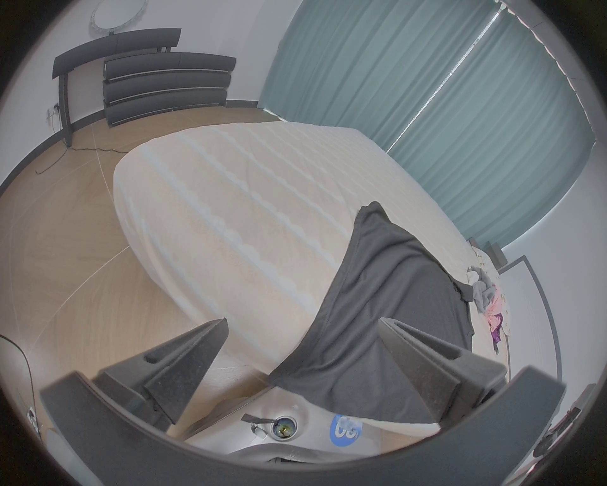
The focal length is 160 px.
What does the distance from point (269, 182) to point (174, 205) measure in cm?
15.9

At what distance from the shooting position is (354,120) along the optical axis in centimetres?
134.0

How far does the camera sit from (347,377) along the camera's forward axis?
0.159m

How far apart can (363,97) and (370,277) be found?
174.8 cm

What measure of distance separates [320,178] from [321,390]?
389 mm

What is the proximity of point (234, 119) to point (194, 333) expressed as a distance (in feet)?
6.064

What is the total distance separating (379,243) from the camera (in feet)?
1.022

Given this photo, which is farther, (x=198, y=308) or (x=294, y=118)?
(x=294, y=118)

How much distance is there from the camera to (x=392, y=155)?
1.335m

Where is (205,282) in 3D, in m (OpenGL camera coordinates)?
(-0.110, -0.044, -0.166)

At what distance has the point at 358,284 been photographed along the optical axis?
0.237 metres

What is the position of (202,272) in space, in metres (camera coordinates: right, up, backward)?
(-0.114, -0.034, -0.167)

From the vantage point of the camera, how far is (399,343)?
0.221 ft

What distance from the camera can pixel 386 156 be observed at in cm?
103.4

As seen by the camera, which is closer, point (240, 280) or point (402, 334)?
point (402, 334)

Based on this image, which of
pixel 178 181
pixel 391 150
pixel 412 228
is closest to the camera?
pixel 178 181

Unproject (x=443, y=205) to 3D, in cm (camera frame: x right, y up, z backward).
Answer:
(140.8, 37.6, -130.3)

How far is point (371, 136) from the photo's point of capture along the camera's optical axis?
4.399 ft

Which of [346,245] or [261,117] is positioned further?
[261,117]

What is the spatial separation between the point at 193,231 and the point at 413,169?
1767 mm

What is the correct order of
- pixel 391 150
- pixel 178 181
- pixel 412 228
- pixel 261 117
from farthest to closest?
pixel 261 117, pixel 391 150, pixel 412 228, pixel 178 181

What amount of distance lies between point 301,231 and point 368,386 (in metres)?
0.234

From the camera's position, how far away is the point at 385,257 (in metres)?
0.301
